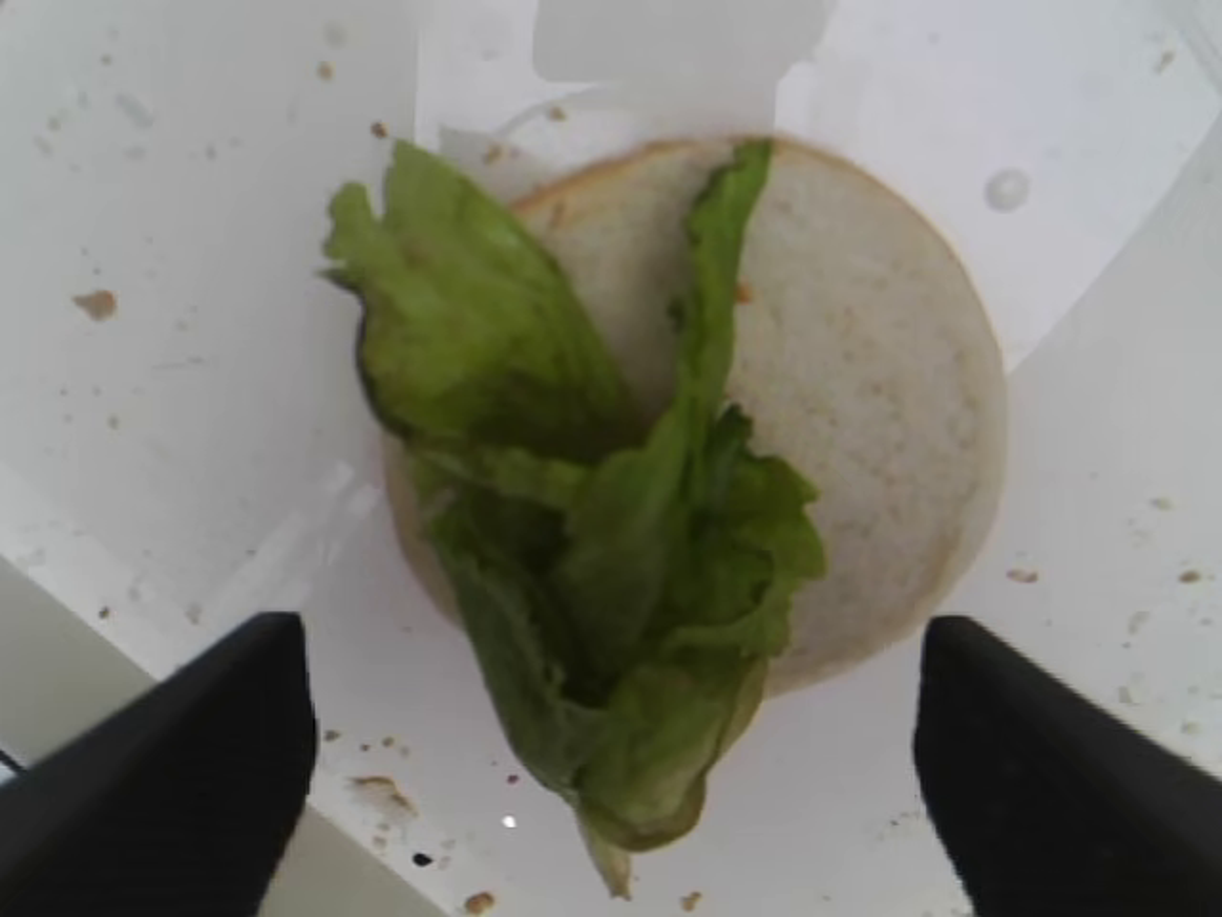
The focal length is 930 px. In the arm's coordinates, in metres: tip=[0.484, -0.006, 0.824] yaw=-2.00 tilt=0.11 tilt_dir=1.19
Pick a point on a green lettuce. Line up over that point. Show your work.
Green lettuce: at (575, 518)
Going straight down, the gripper lands at: (619, 661)
Offset right in the image ≈ -0.006 m
Offset up in the image ≈ 0.021 m
Image right, in the arm's axes = (cos(yaw), sin(yaw)) = (cos(-2.00), sin(-2.00)) = (-0.416, -0.909)
Image up, in the arm's axes = (-sin(yaw), cos(yaw)) = (0.909, -0.416)
Move = offset right × image right + offset up × image up = -0.006 × (-0.416, -0.909) + 0.021 × (0.909, -0.416) = (0.022, -0.003) m
Target = tip + move = (0.484, -0.006) + (0.022, -0.003) = (0.506, -0.009) m
Length of the move = √(0.022² + (-0.003)²) = 0.022 m
Lined up before moving (within 0.02 m)? 0.022 ≥ 0.02, so no
